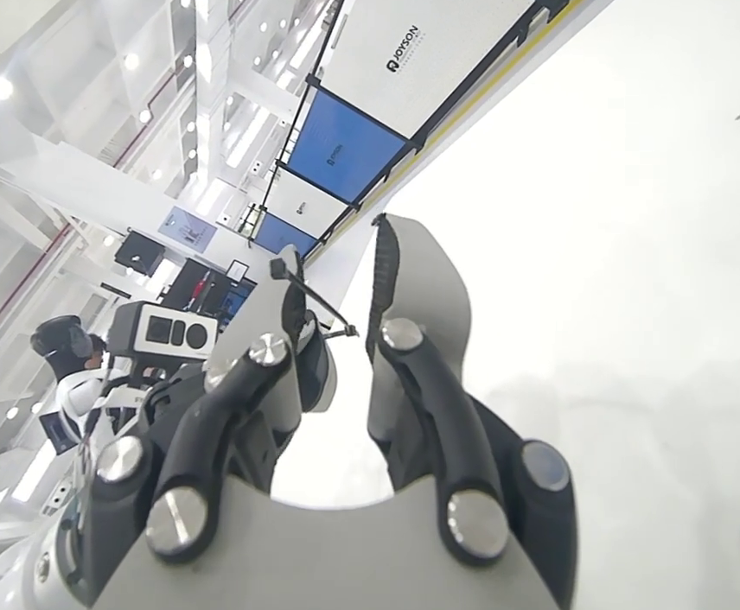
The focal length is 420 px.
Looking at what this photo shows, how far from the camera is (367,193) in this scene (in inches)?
145.96

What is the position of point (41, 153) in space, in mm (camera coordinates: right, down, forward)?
(-3396, -1581, 3604)

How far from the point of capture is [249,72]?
5.475m

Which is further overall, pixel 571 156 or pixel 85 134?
pixel 85 134

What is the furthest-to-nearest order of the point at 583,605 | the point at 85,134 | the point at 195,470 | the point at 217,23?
the point at 217,23 → the point at 85,134 → the point at 583,605 → the point at 195,470

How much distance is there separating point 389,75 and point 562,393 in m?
2.748

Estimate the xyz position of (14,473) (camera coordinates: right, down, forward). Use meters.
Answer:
(-4.730, 2.227, 5.125)

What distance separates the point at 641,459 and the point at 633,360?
0.042 meters

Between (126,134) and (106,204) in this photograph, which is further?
(126,134)

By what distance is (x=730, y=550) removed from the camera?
5.45 inches

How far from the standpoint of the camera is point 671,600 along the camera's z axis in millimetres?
147

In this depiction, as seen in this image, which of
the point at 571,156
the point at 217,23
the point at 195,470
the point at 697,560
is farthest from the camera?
the point at 217,23

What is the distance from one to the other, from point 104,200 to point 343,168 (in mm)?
2692

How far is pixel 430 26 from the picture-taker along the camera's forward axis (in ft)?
6.905

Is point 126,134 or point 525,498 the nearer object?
point 525,498

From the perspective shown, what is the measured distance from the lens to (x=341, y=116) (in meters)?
2.829

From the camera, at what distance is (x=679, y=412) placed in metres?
0.166

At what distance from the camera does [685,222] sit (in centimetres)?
19.3

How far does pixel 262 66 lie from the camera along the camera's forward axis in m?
5.484

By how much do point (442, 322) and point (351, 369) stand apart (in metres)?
0.411

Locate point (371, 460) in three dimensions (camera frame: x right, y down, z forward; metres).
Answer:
(0.002, 0.131, 0.361)

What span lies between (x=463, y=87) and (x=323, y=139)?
47.44 inches

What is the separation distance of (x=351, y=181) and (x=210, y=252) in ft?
6.274
